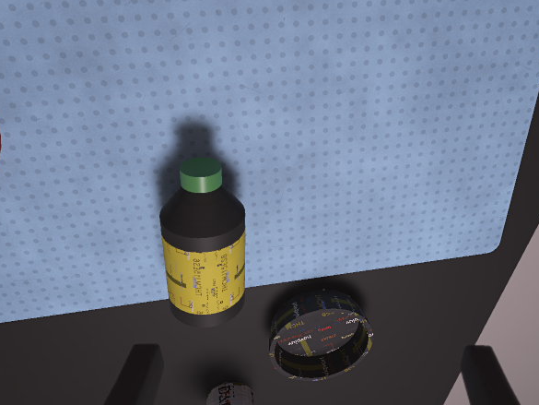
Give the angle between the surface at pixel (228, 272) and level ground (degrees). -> roughly 33 deg
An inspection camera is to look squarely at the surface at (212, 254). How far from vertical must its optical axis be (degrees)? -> roughly 11 deg
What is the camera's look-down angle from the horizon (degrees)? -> roughly 56 deg
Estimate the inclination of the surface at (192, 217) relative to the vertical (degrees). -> roughly 50 deg
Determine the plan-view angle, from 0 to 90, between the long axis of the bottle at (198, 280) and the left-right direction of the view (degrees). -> roughly 88 deg
